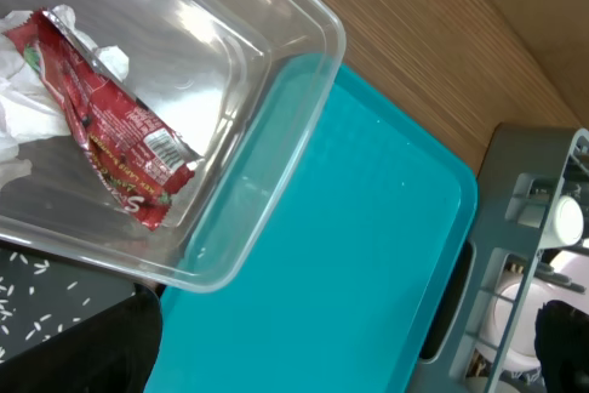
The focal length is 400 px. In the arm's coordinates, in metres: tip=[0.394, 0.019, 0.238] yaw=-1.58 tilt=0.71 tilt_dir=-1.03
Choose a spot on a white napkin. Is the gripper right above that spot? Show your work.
White napkin: at (11, 112)
Going straight down, the gripper lands at: (163, 196)
Gap right in the image ≈ -0.077 m
Gap up in the image ≈ 0.054 m
Image right, in the arm's axes = (cos(yaw), sin(yaw)) = (cos(-1.58), sin(-1.58)) = (-0.009, -1.000)
Image up, in the arm's axes = (-sin(yaw), cos(yaw)) = (1.000, -0.009)
Move = gap right · image right + gap up · image up = -0.077 · (-0.009, -1.000) + 0.054 · (1.000, -0.009) = (0.055, 0.077) m
New position = tip + move = (0.394, 0.019) + (0.055, 0.077) = (0.449, 0.096) m
Distance to move = √(0.055² + 0.077²) = 0.095 m
Lined up (within 0.02 m)? 0.095 ≥ 0.02, so no
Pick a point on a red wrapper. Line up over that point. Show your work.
Red wrapper: at (135, 148)
Going straight down, the gripper lands at: (163, 196)
Gap right in the image ≈ -0.015 m
Gap up in the image ≈ 0.033 m
Image right, in the arm's axes = (cos(yaw), sin(yaw)) = (cos(-1.58), sin(-1.58)) = (-0.009, -1.000)
Image up, in the arm's axes = (-sin(yaw), cos(yaw)) = (1.000, -0.009)
Move = gap right · image right + gap up · image up = -0.015 · (-0.009, -1.000) + 0.033 · (1.000, -0.009) = (0.033, 0.015) m
New position = tip + move = (0.394, 0.019) + (0.033, 0.015) = (0.427, 0.034) m
Distance to move = √(0.033² + 0.015²) = 0.036 m
Lined up before moving (within 0.02 m)? 0.036 ≥ 0.02, so no
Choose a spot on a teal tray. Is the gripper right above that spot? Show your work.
Teal tray: at (315, 324)
Going straight down, the gripper lands at: (163, 196)
Gap right in the image ≈ 0.137 m
Gap up in the image ≈ -0.143 m
Image right, in the arm's axes = (cos(yaw), sin(yaw)) = (cos(-1.58), sin(-1.58)) = (-0.009, -1.000)
Image up, in the arm's axes = (-sin(yaw), cos(yaw)) = (1.000, -0.009)
Move = gap right · image right + gap up · image up = 0.137 · (-0.009, -1.000) + (-0.143) · (1.000, -0.009) = (-0.144, -0.136) m
New position = tip + move = (0.394, 0.019) + (-0.144, -0.136) = (0.250, -0.117) m
Distance to move = √((-0.144)² + (-0.136)²) = 0.198 m
Lined up (within 0.02 m)? 0.198 ≥ 0.02, so no
